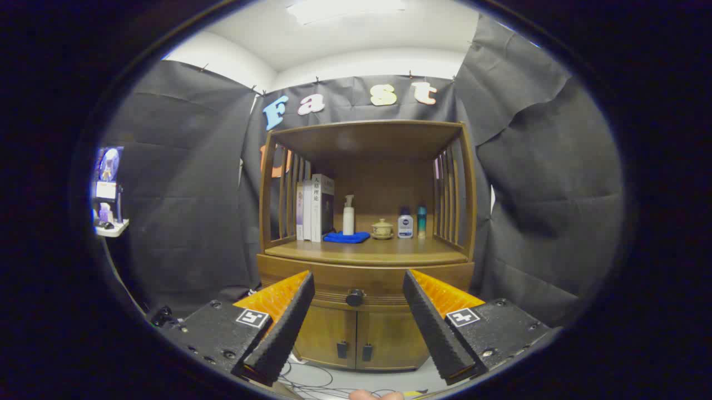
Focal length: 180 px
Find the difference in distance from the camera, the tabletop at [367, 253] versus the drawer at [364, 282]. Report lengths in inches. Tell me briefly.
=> Approximately 4.1 inches.
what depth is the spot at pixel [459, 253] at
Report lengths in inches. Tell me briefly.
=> Close to 15.7 inches.
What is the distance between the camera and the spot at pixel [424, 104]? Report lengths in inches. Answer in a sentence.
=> It's 39.0 inches away.
